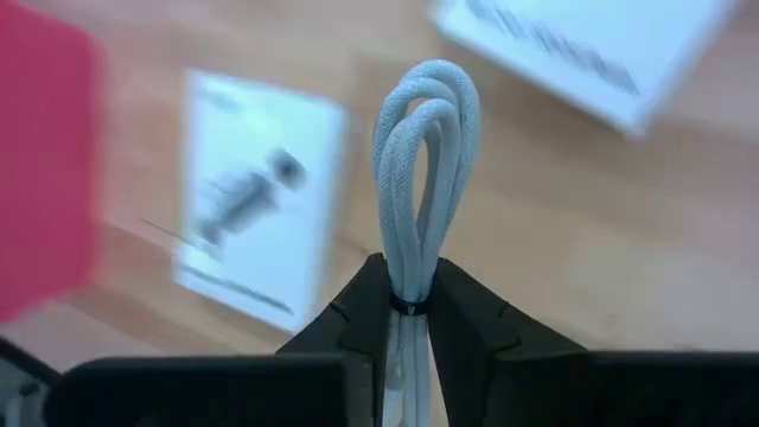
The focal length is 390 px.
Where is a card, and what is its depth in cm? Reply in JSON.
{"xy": [265, 135], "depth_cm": 19.3}
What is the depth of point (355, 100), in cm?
18.8
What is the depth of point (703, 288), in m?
0.147
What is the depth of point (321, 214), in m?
0.187
